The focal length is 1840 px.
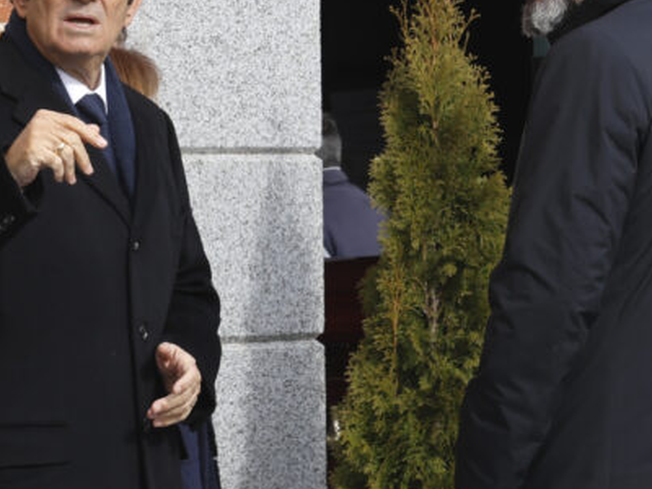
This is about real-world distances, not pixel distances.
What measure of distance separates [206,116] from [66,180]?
97.7 inches

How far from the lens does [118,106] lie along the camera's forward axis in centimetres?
387

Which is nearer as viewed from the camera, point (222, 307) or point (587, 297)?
point (587, 297)

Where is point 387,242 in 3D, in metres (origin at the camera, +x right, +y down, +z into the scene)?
(0.16, -0.01, 5.00)

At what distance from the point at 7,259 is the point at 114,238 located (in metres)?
0.23

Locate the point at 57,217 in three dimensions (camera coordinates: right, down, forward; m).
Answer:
(-0.53, -0.05, 3.58)

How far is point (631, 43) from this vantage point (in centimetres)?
334

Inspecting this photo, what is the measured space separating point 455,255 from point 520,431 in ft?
5.77

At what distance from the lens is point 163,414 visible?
3650 millimetres

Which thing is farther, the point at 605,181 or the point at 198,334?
the point at 198,334

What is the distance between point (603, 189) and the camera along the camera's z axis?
3235 millimetres

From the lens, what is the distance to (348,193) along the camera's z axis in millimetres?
7475

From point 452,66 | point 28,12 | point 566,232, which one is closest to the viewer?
point 566,232

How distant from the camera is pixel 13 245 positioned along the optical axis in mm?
3544

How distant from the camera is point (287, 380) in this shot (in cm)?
584

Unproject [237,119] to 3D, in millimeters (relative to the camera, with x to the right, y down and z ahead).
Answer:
(-277, -389, 5731)

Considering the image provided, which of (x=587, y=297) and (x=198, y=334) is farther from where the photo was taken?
(x=198, y=334)

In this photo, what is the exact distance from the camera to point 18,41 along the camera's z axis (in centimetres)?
377

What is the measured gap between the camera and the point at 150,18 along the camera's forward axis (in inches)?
220

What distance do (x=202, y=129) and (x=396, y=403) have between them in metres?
1.20

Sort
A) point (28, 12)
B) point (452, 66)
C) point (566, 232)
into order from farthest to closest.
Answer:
point (452, 66), point (28, 12), point (566, 232)

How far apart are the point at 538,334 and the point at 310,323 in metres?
2.72

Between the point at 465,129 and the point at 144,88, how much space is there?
0.87 metres
